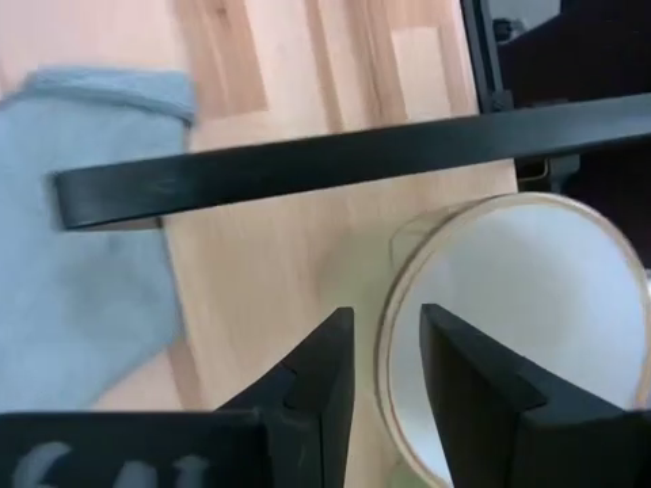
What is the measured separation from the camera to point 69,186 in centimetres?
8.3

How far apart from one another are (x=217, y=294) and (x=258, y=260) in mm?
26

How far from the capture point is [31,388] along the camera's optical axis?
0.756 ft

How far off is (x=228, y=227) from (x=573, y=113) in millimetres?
161

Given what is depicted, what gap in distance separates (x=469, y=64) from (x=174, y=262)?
23.7 cm

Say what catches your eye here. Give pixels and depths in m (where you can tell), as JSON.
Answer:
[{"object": "cream-white mug", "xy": [530, 312]}, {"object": "black frame rail", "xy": [381, 143], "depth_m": 0.096}]

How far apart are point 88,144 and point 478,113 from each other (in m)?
0.246

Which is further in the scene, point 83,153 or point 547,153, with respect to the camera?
point 83,153

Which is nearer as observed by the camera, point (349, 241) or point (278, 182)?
point (278, 182)

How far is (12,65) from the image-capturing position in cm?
23.9

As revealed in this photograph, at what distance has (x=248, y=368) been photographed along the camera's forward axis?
0.747 ft

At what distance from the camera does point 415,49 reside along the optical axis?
0.293 m

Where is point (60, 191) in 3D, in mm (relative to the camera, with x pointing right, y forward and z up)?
(-49, 83, 10)

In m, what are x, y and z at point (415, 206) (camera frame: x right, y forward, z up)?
(0.051, 0.246, 0.021)

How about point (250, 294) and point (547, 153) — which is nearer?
point (547, 153)

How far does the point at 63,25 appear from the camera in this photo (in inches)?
9.61

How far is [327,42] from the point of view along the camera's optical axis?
0.279 metres

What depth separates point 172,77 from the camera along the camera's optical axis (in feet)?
0.838
